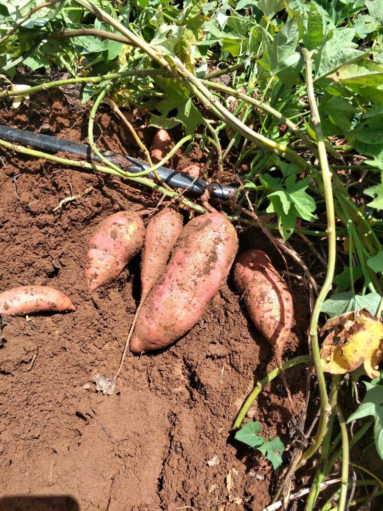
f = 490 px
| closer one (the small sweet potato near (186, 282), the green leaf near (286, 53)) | The green leaf |
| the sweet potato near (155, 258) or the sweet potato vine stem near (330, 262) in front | The sweet potato vine stem |
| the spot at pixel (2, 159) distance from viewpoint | 0.621 metres |
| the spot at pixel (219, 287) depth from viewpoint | 0.634 metres |
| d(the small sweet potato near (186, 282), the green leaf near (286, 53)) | 0.284 metres |
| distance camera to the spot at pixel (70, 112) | 0.654 metres |
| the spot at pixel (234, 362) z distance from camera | 0.606 metres |
